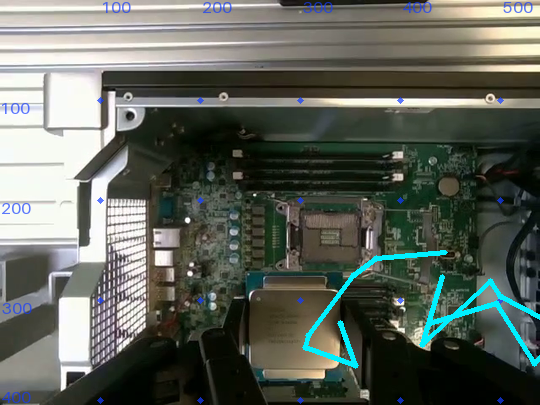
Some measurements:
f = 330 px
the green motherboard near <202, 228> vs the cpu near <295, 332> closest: The cpu
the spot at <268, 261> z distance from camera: 32.4 centimetres
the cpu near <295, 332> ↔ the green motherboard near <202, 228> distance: 20.6 centimetres
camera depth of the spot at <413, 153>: 32.2 centimetres
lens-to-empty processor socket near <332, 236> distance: 31.7 centimetres
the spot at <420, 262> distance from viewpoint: 32.2 centimetres
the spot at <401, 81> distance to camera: 17.0 centimetres
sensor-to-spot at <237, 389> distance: 7.5 centimetres
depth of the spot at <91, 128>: 17.3 centimetres
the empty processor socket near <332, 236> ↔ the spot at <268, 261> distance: 6.7 centimetres
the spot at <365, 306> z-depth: 31.8 centimetres
